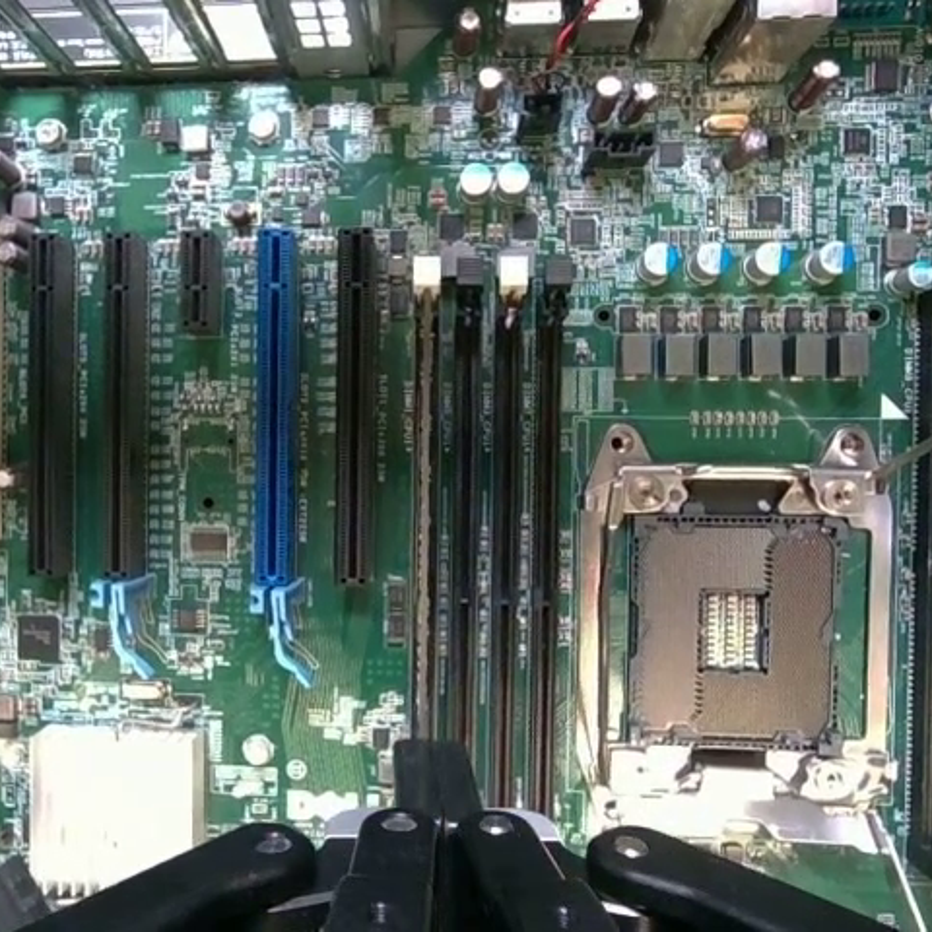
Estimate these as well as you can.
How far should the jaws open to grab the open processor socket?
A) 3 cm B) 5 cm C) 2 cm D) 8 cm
D
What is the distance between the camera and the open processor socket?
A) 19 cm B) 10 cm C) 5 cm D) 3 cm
A
